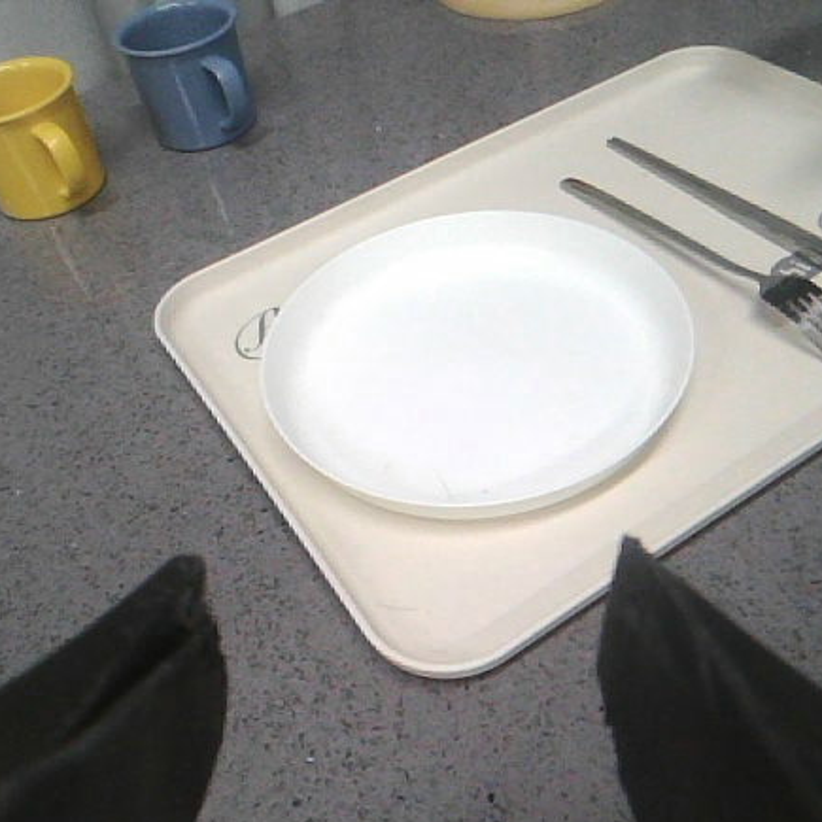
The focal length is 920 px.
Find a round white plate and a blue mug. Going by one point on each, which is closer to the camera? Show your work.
Round white plate: at (475, 363), depth ≈ 40.8 cm
Blue mug: at (180, 48), depth ≈ 53.2 cm
Comparison: 40.8 < 53.2
Closer to the camera: round white plate
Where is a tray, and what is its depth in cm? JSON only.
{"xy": [448, 596], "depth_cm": 33.1}
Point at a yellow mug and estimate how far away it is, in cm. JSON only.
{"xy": [16, 114], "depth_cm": 49.9}
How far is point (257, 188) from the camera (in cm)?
54.3
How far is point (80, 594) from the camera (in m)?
0.356
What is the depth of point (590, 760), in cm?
28.5
